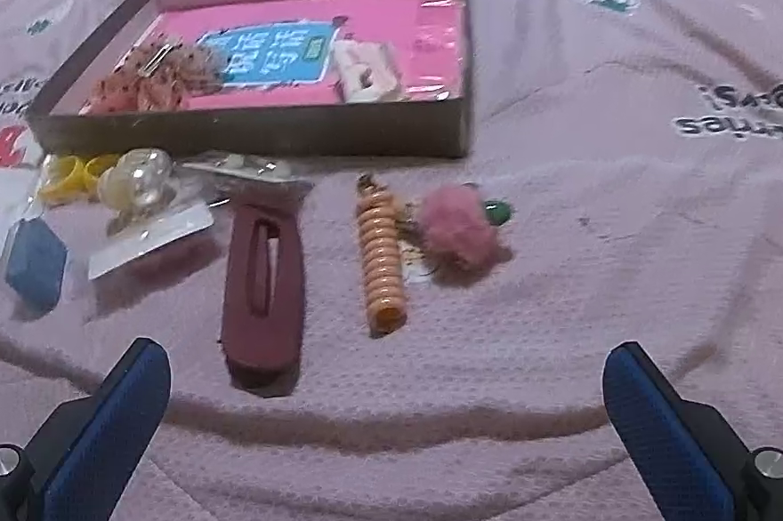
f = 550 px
Of the pink pompom at <453, 224> and the shallow brown box, the shallower in depth is the pink pompom.
The physical width of the pink pompom at <453, 224> comes out to 0.030 m.
